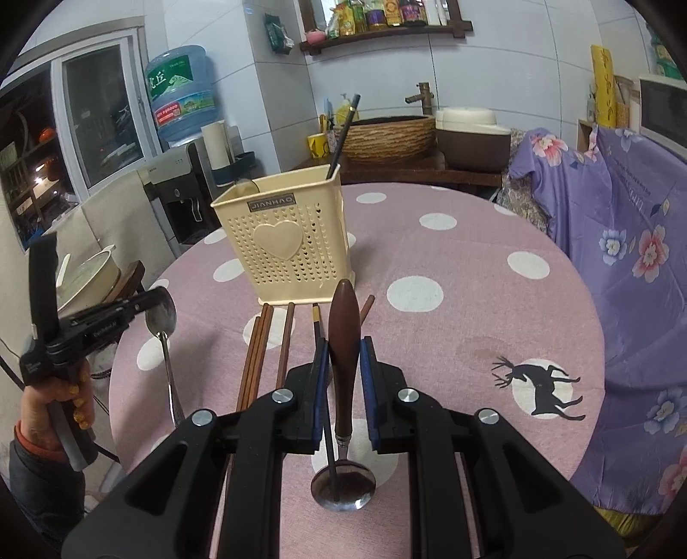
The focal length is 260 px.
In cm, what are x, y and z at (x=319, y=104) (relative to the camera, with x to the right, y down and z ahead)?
(-12.1, -85.1, 109.5)

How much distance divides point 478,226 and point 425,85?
2.599 ft

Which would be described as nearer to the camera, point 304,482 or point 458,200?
point 304,482

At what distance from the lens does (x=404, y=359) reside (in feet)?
0.815

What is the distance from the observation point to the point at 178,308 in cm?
38.0

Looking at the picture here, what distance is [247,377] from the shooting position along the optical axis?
25.4 cm

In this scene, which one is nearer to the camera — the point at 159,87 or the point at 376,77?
the point at 159,87

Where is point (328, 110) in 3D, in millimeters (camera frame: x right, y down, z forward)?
(-75, -799, 1082)

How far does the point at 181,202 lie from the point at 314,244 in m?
0.923

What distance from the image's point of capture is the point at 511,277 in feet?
1.006

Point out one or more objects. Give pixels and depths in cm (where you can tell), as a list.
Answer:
- brown wooden handle (343,339): 12.0 cm
- holder (287,245): 28.5 cm
- steel spoon (165,339)

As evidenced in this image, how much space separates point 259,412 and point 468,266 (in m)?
0.344

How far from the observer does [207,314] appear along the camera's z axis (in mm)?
358

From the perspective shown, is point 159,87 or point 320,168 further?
point 159,87

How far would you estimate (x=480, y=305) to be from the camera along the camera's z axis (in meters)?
0.284

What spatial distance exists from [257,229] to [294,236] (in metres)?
0.042

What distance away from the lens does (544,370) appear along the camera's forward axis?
0.195 metres

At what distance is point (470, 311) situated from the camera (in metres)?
0.278
